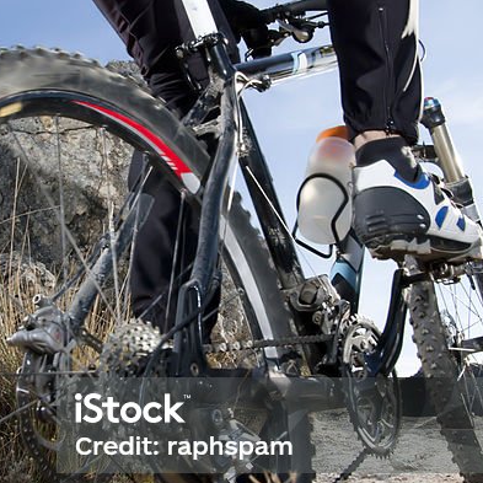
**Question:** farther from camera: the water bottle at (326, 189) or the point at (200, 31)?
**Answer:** the water bottle at (326, 189)

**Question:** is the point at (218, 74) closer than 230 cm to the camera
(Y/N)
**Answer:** Y

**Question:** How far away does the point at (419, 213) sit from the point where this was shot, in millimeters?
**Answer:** Estimated at 1472 mm.

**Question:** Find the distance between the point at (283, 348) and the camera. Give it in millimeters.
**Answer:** It's about 1460 mm away.

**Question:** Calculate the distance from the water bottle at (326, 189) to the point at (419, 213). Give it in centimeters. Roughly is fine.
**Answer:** 21 cm or so.

